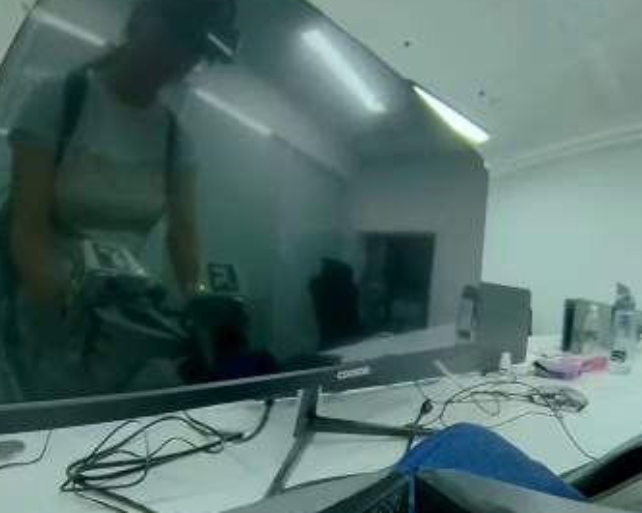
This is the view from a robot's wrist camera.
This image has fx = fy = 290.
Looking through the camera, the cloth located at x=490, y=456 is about 0.12 metres away.
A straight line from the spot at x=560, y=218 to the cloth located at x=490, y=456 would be 3.64 metres long.
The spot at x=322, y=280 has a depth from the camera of 0.27 metres.
